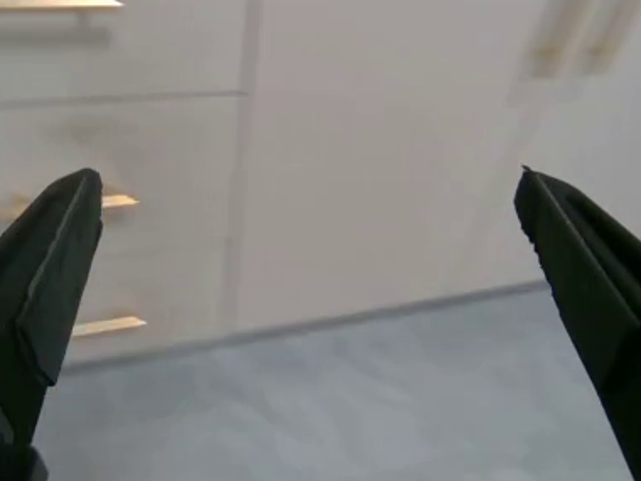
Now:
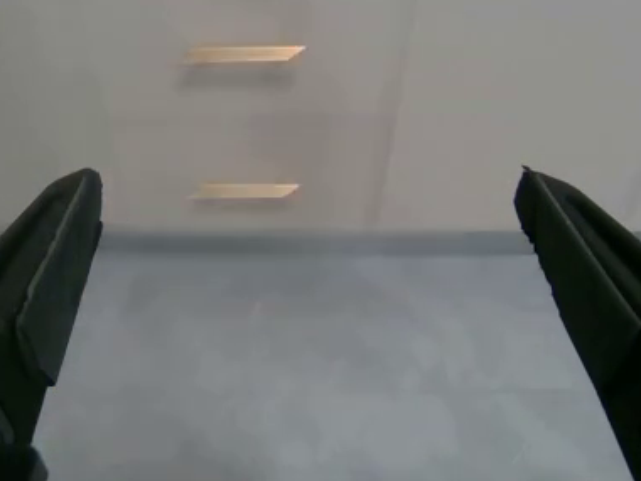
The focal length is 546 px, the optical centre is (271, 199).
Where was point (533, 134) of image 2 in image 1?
[370, 231]
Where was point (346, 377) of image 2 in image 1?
out of view
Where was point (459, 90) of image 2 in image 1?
[300, 206]
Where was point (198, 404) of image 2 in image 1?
out of view
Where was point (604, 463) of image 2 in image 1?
out of view
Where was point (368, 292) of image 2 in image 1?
[230, 397]
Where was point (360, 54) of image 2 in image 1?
[198, 189]
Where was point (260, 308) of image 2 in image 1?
[119, 440]
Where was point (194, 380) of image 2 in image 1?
out of view
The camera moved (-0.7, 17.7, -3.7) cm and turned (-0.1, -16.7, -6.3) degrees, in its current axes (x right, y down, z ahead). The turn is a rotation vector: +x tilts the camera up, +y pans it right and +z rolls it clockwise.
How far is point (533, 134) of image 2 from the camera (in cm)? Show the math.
Match in image 1: (370, 231)
Lens distortion: small
Without the rotation = (370, 231) rotated by (0.1, 16.7, 6.3) degrees = (544, 254)
Disparity in y = 254 - 134 = 120 px
Pixels from centre = 254 - 199 = 55 px
Depth = (focal length * move down - pixels from centre * move ahead) / disparity = (546 * 17.7 - 55 * (-3.7)) / 120 = (9664.2 - (-203.5)) / 120 = 9867.7 / 120 = 82.2 cm
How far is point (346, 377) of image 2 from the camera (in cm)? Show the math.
Match in image 1: out of view, so can't triangulate
Estimated depth ≈ 83.4 cm
